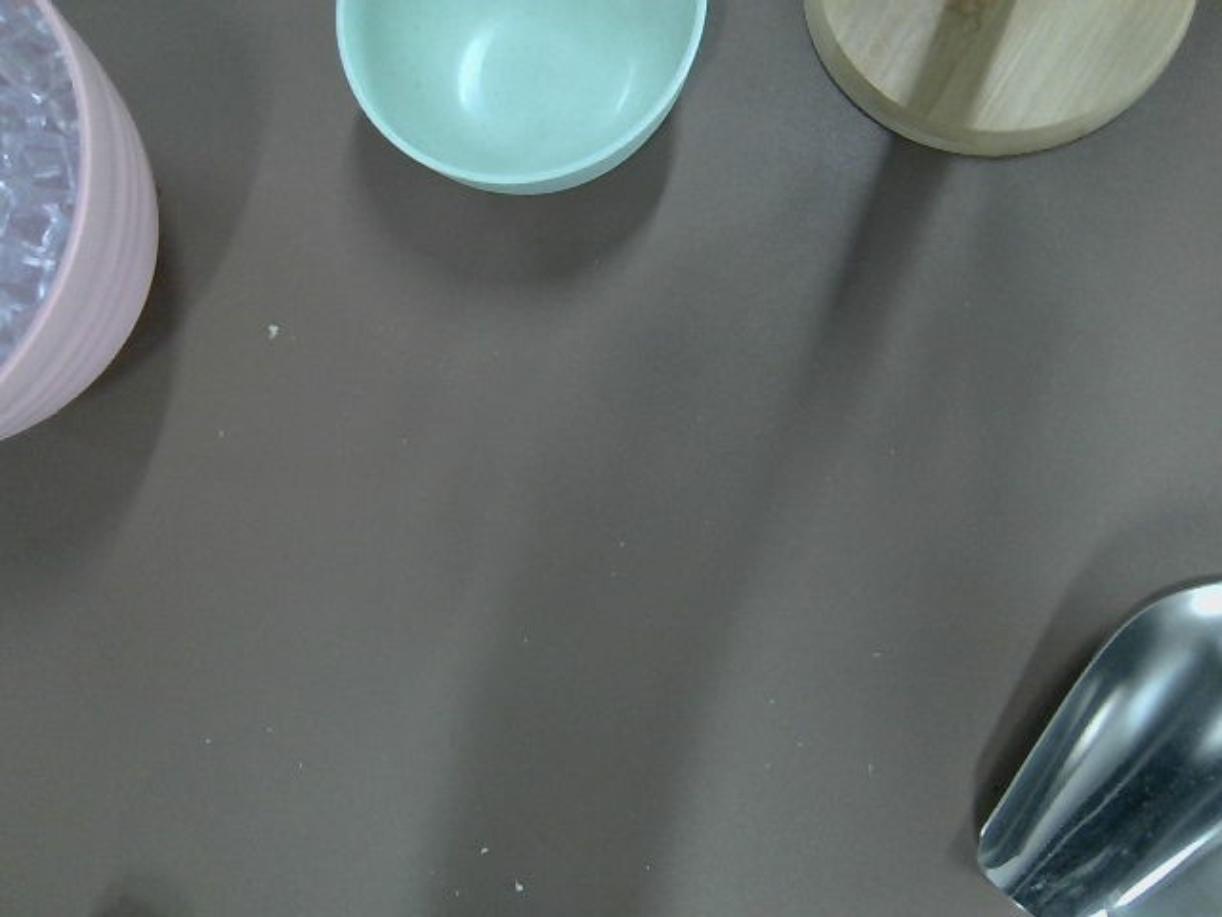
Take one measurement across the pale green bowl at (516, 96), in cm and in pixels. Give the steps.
Actual size ≈ 11.6 cm
Edges: (356, 96), (676, 96)
Size in pixels = 676 - 356 = 320 px
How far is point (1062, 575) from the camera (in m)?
0.33
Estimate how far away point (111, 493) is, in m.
0.38
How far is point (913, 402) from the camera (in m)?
0.34
